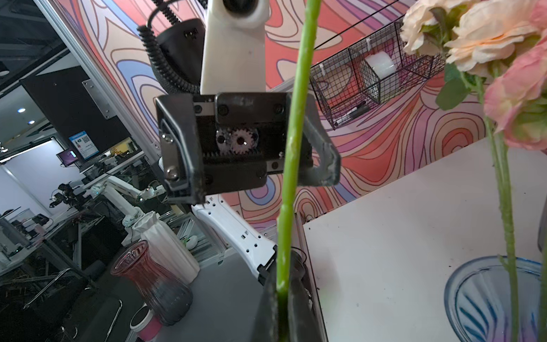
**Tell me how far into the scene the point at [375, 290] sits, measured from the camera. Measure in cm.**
Somewhere near 48.1 centimeters.

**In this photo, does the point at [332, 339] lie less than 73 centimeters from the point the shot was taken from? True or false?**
True

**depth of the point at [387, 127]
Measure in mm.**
It's about 706 millimeters away.

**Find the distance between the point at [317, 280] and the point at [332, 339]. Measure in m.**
~0.124 meters

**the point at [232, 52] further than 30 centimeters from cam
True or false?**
False

